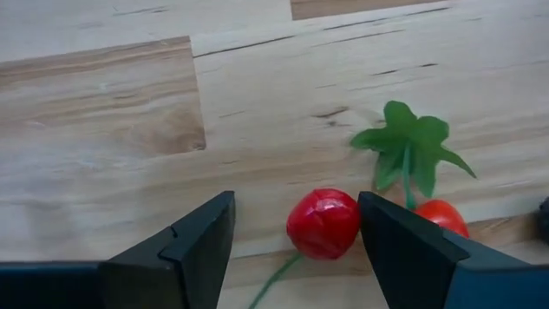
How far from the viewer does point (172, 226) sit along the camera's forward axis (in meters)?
0.075

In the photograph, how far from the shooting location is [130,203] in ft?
0.360

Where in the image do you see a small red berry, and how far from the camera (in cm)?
(323, 225), 9.2 cm

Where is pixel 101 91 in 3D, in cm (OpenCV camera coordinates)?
(-6.6, -2.4, 10.7)

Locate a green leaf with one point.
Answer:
(412, 146)

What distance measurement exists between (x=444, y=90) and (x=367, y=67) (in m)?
0.032

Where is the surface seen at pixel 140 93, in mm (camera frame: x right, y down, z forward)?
(-51, -23, 107)

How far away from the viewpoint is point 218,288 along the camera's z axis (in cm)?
8.5

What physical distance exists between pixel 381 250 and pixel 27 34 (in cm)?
14.8

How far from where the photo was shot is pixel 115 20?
106 millimetres

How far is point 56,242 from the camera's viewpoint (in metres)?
0.110

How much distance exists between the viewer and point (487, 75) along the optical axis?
109 millimetres

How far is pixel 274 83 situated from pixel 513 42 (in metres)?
0.095

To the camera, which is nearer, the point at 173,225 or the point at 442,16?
the point at 173,225

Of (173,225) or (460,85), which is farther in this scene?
(460,85)

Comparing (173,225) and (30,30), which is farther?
(30,30)

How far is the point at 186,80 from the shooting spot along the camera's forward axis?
0.352ft

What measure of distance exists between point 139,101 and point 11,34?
0.174ft

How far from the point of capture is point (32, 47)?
10.6 cm
